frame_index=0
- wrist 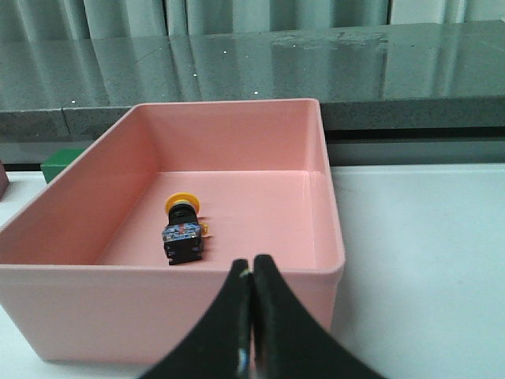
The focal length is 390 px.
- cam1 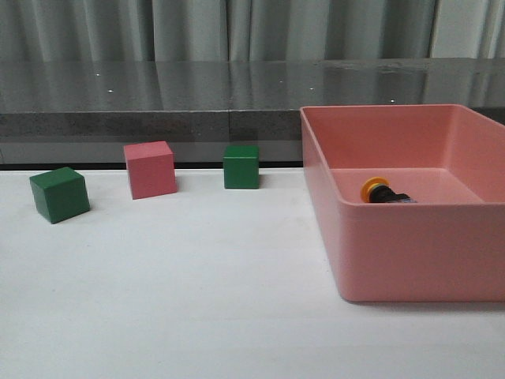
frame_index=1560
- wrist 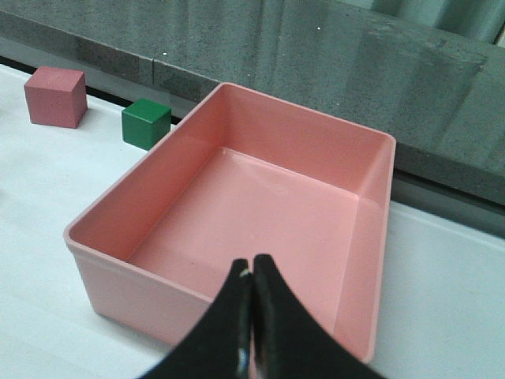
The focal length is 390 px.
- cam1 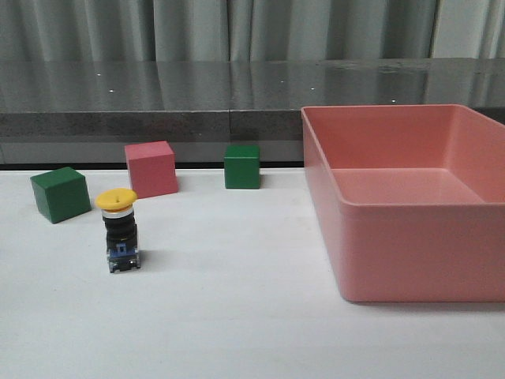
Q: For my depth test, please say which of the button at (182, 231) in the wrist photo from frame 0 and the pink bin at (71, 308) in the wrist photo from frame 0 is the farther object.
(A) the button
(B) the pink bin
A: (A)
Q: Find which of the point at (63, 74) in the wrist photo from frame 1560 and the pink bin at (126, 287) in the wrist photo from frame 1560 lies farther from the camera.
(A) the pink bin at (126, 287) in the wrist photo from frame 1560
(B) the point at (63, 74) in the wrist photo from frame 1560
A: (B)
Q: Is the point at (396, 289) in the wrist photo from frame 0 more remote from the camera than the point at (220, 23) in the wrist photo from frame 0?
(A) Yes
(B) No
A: (B)
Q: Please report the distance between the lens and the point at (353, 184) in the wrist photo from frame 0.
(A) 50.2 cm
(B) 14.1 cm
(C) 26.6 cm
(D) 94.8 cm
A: (A)
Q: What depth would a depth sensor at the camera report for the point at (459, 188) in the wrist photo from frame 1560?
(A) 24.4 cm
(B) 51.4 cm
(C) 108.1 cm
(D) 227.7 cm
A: (B)
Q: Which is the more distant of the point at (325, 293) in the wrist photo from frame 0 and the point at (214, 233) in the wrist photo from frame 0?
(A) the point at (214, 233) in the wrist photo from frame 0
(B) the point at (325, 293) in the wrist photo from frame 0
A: (A)
